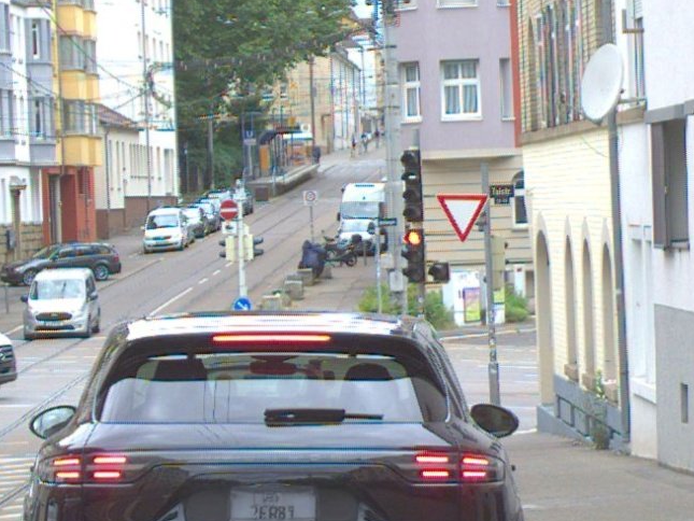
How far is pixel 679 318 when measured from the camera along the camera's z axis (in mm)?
40338

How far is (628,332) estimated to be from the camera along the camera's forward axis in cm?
4638

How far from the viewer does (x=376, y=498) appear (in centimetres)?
1335

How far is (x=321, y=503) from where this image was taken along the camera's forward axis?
13310 millimetres

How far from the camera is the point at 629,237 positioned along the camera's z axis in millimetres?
46264
